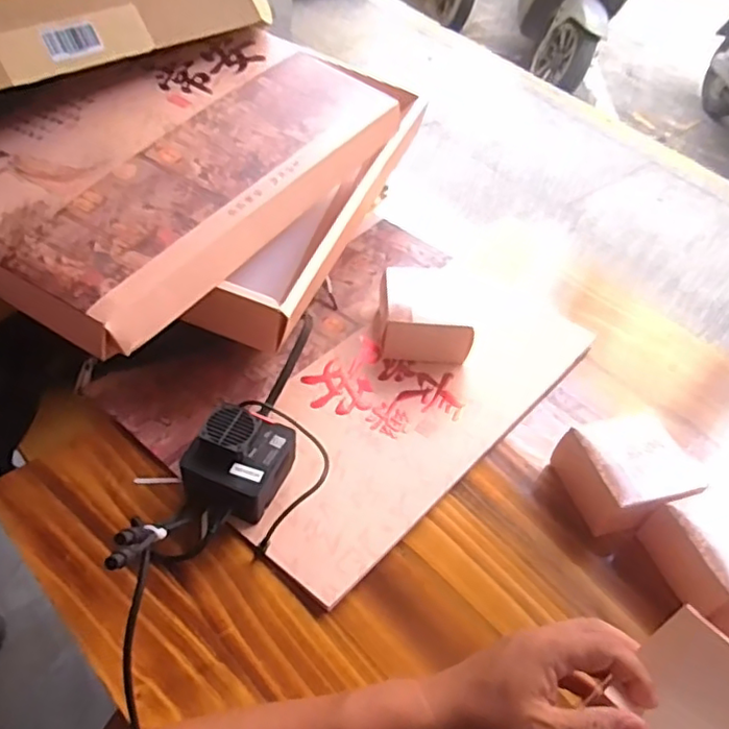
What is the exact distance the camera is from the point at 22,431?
1.909 ft

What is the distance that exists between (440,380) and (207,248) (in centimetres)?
26.2

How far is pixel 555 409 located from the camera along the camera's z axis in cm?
64.8

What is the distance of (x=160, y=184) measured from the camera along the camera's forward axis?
59.2 cm

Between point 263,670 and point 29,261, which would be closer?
point 263,670

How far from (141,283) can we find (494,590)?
1.235 feet

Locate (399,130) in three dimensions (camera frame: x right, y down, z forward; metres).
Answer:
(0.038, -0.252, 0.759)

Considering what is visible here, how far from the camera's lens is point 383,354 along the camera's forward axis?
667 millimetres

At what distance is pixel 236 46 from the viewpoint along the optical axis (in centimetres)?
75.1

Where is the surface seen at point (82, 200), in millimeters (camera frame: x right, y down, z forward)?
(-248, -138, 577)

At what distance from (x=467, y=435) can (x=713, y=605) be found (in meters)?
0.245

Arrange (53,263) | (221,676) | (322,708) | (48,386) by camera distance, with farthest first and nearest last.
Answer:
(48,386), (53,263), (221,676), (322,708)

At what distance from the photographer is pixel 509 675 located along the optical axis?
343mm

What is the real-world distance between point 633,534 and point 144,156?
0.560 metres

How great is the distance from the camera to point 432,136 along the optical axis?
2715 millimetres

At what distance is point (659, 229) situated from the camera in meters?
2.514

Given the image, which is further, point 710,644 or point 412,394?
point 412,394

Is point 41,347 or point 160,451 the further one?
point 41,347

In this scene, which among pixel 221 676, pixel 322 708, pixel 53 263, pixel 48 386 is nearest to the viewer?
pixel 322 708

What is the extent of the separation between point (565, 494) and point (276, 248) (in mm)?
358

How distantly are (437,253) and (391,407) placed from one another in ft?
0.852

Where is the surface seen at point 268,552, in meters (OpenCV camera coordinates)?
(-0.078, 0.154, 0.490)

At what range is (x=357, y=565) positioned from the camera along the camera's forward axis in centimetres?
48.7
